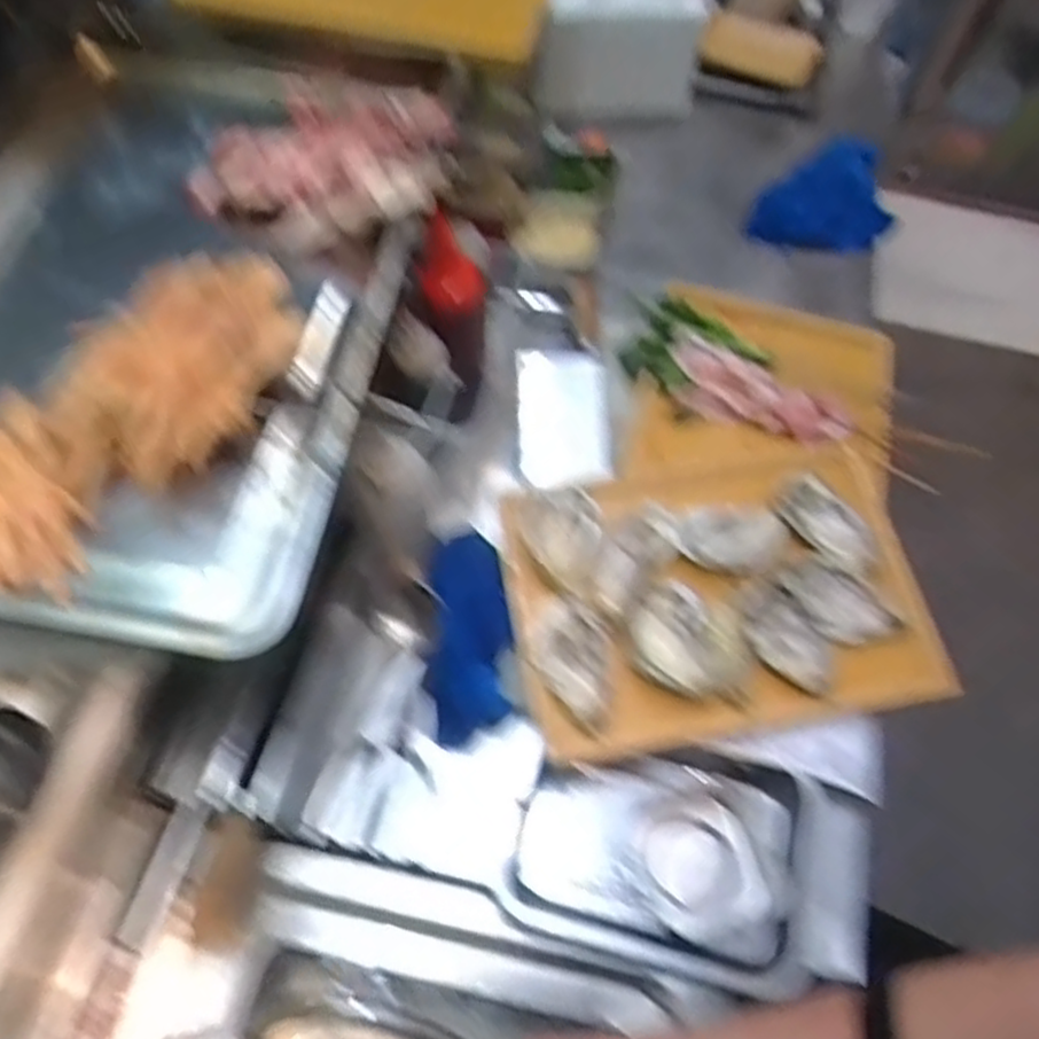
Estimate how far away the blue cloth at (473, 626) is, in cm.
77.7
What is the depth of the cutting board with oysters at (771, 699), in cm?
77.7
